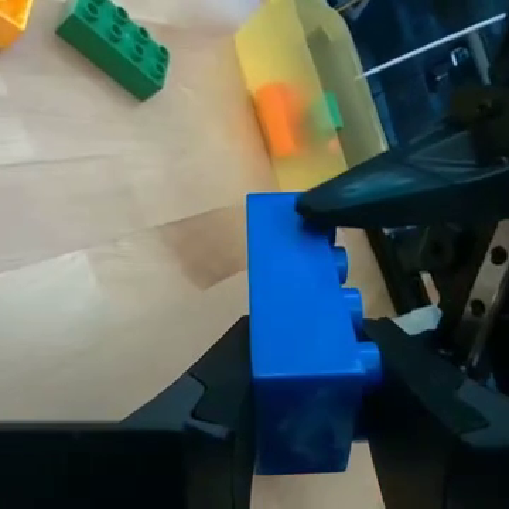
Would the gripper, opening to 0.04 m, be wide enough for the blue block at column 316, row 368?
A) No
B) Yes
B)
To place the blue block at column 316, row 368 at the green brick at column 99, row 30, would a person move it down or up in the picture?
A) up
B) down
A)
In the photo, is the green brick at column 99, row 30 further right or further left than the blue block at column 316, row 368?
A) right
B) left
B)
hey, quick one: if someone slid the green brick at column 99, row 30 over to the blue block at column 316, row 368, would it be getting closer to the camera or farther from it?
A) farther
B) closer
B)
